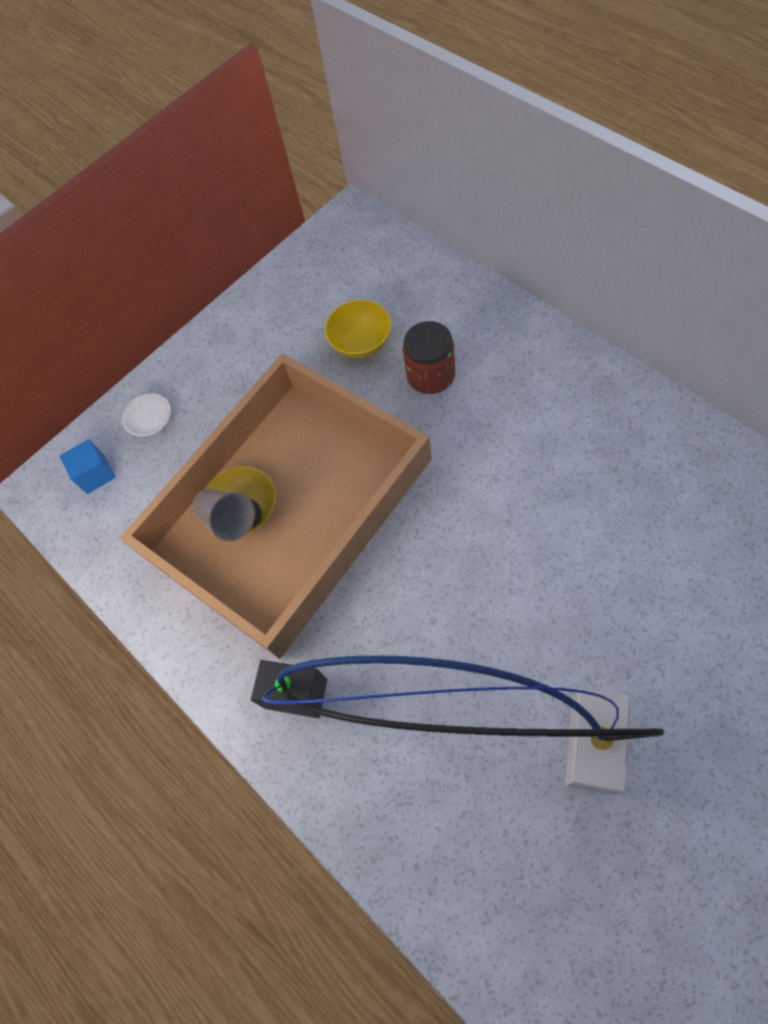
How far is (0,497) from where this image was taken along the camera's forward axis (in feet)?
4.08

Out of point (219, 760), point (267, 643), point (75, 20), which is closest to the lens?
point (267, 643)

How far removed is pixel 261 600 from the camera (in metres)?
1.11

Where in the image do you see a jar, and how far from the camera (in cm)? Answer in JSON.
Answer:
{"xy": [429, 357], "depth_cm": 114.1}

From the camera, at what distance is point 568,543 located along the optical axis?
3.592 feet

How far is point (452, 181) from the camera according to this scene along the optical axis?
121.9cm

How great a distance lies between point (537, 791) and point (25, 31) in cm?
348.4

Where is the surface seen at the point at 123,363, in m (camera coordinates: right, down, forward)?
(-0.582, -0.332, 1.610)

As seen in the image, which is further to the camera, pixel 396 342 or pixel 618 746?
pixel 396 342

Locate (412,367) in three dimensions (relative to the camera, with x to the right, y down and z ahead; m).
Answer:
(0.046, -0.235, 1.169)

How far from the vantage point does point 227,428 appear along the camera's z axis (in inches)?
45.90

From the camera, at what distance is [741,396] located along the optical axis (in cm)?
110.0

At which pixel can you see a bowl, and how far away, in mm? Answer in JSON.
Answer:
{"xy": [358, 328], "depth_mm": 1298}

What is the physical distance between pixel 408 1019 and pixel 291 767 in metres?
0.80

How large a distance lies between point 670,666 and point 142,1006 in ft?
4.29

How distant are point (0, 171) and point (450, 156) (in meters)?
2.17

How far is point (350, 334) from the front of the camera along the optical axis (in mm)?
1295

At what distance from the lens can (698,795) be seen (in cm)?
93.7

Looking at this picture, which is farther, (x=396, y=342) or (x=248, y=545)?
(x=396, y=342)
